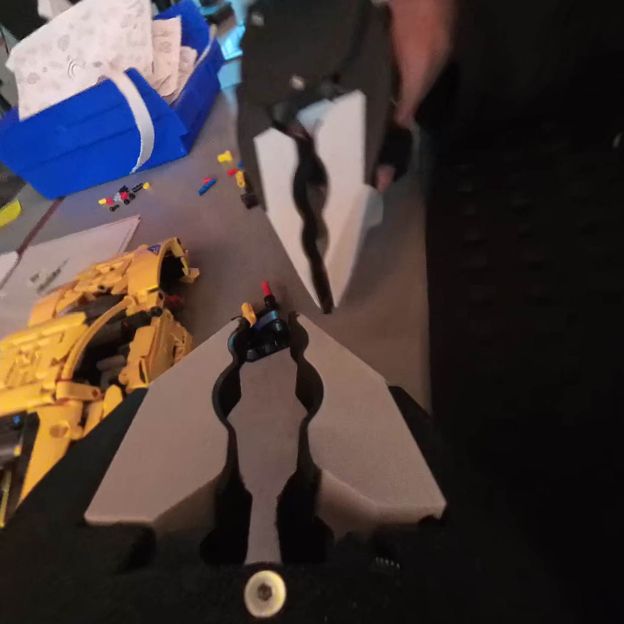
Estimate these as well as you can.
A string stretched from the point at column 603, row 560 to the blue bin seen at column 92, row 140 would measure 22.5 in.
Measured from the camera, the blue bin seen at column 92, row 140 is 17.2 in away.
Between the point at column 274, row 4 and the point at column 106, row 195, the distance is 15.0 in.
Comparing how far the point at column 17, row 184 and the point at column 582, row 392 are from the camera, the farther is the point at column 17, row 184.
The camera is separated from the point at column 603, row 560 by 4.4 in.
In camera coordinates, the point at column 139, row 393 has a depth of 3.4 in.
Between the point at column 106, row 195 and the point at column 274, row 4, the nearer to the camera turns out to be the point at column 274, row 4.
